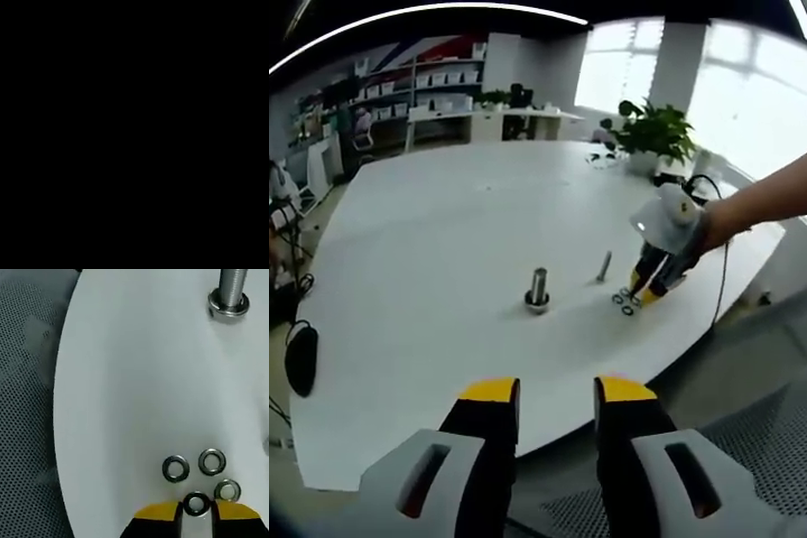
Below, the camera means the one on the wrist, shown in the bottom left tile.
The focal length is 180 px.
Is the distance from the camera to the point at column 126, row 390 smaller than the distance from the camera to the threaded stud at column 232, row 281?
no

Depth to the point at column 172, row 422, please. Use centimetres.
13.3 centimetres

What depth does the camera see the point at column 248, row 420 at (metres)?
0.115 metres

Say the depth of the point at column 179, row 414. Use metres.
0.133 metres

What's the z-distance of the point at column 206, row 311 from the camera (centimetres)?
15.0 centimetres

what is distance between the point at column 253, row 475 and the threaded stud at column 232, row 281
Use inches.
5.8 inches

